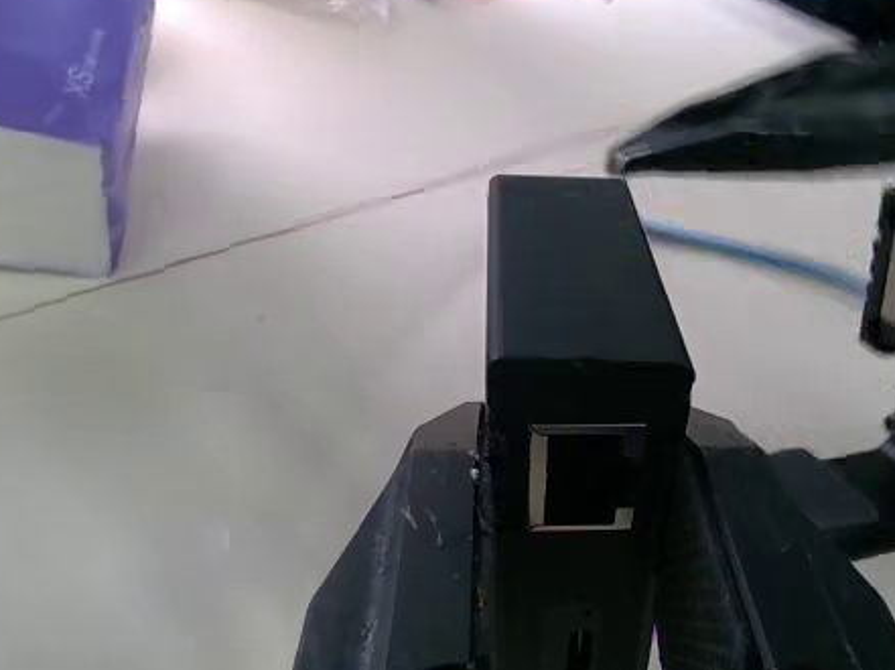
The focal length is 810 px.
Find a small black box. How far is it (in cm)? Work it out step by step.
Location: (591, 368)
Edge pixels: (485, 449), (676, 454)
Size in pixels = sqrt((676 - 485)^2 + (454 - 449)^2) = 191 px
True size ≈ 1.9 cm
Distance = focal length * true size / size in pixels = 810 * 1.9 / 191 = 8.1 cm
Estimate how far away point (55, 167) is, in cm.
18.1
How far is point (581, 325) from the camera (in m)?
0.082
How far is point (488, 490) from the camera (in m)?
0.078
